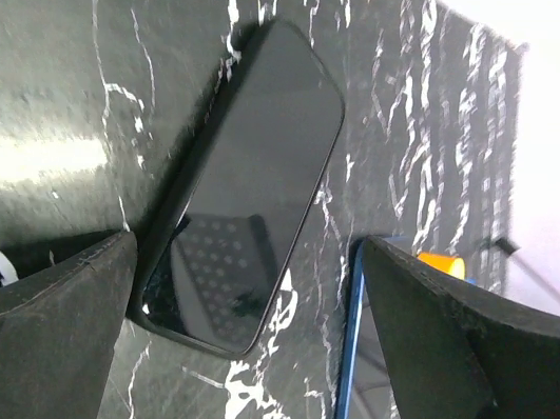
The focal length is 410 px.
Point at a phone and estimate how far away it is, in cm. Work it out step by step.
Pixel: (214, 253)
Edges: (178, 341), (305, 39)
Span in pixels = √((305 − 178)² + (341 − 39)²) = 328 px
Actual span ≈ 15.0 cm
Depth = focal length × actual span / span in pixels = 410 × 15.0 / 328 = 18.8 cm
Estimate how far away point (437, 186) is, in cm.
38.7
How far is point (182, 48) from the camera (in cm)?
16.0
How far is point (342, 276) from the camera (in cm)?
26.9
